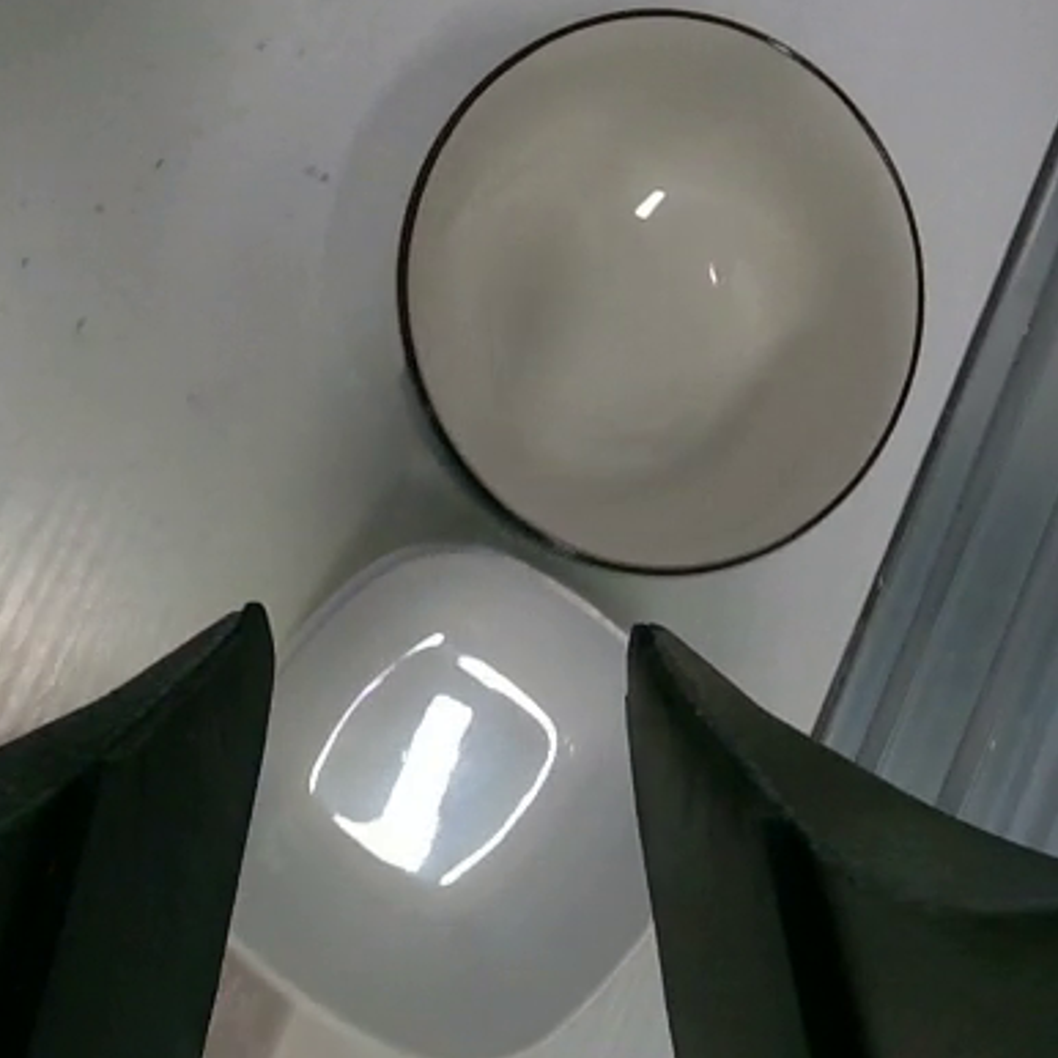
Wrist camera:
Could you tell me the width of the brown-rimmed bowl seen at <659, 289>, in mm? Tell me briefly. Around 111 millimetres, I'd say.
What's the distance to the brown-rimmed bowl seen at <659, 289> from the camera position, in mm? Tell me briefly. 278 millimetres, roughly.
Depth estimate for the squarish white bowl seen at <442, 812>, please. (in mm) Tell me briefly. Depth: 267 millimetres.
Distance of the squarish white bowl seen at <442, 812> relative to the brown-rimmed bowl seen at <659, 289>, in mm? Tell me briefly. Roughly 144 millimetres in a straight line.
